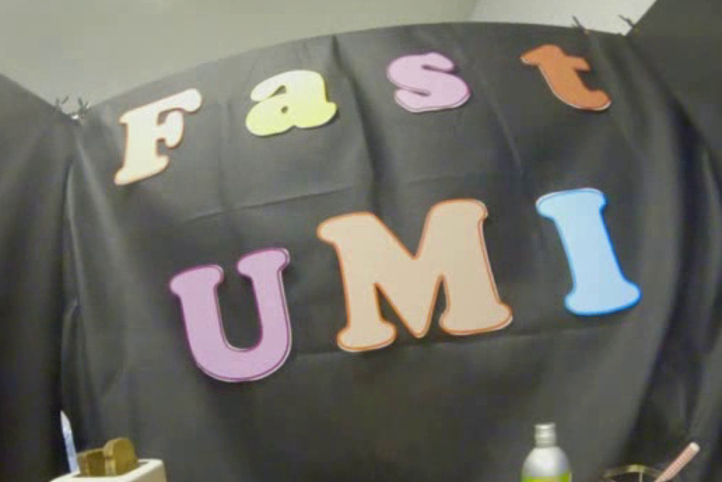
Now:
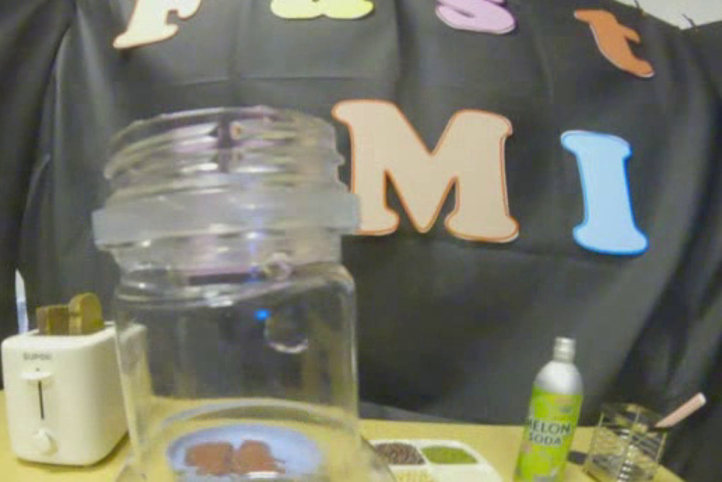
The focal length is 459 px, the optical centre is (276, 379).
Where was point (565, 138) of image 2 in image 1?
[540, 204]
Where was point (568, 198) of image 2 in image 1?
[554, 267]
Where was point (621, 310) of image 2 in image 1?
[625, 367]
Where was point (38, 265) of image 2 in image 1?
[80, 407]
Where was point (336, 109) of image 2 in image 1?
[321, 230]
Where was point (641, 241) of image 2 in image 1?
[633, 292]
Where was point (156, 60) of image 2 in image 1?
[154, 196]
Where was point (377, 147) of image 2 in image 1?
[363, 262]
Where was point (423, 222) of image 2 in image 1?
[418, 327]
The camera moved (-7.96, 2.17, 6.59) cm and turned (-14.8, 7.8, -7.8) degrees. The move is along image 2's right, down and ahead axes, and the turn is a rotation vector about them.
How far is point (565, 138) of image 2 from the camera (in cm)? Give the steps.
Same point in image 1: (540, 204)
Lens distortion: too large to triangulate
Depth by eye ~ 65.1 cm
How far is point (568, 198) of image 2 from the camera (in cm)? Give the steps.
Same point in image 1: (554, 267)
Lens distortion: too large to triangulate
Depth by eye ~ 68.0 cm
